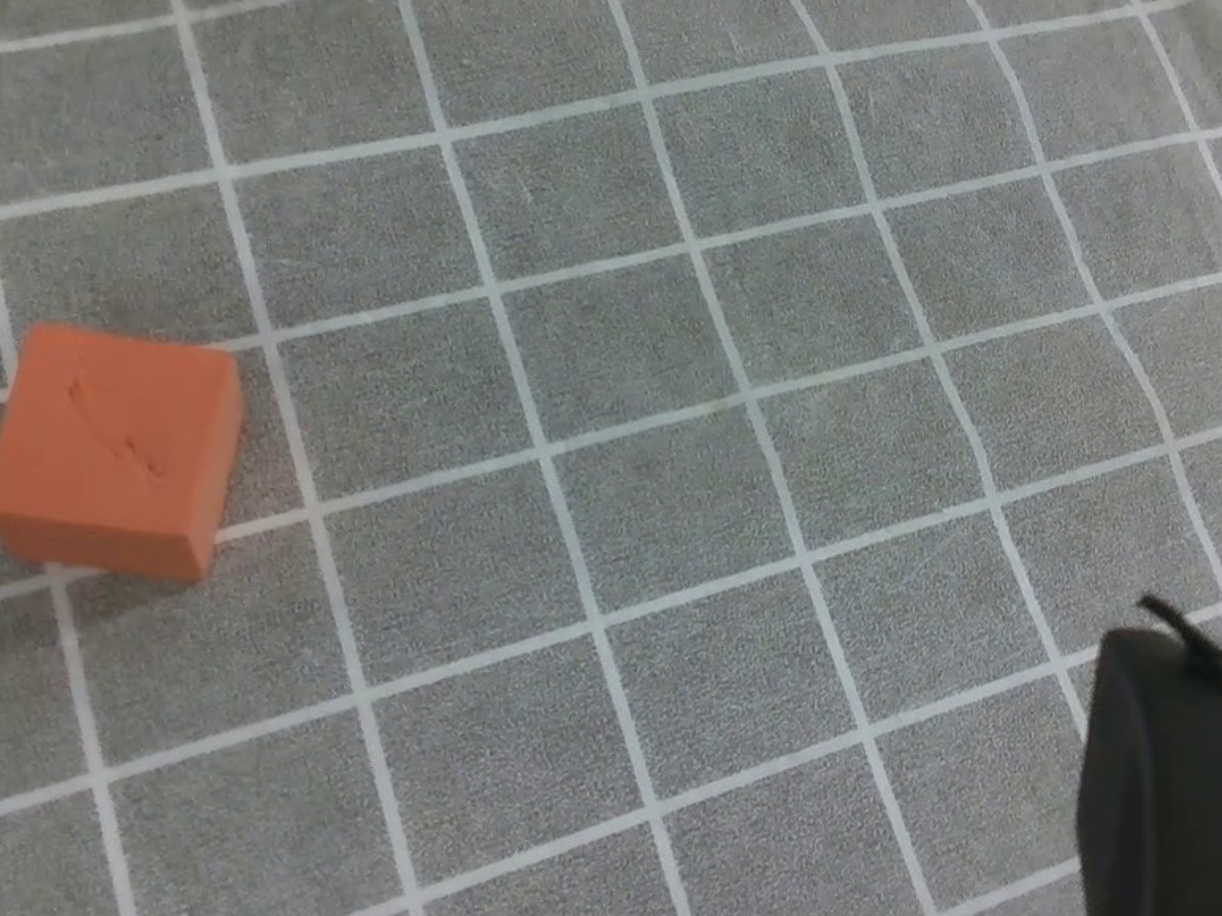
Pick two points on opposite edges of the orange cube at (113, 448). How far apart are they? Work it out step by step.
True size ≈ 4.4 cm
Edge pixels: (95, 569), (130, 337)
Size in pixels = √((130 - 95)² + (569 - 337)²) = 235 px
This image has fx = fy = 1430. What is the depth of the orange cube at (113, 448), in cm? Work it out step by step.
Depth = focal length × true size / size in pixels = 1430 × 4.4 / 235 = 26.8 cm
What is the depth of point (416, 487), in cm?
29.8
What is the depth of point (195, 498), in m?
0.255
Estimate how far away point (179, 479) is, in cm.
25.4
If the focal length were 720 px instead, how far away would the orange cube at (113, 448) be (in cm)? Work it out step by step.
Depth = focal length × true size / size in pixels = 720 × 4.4 / 235 = 13.5 cm
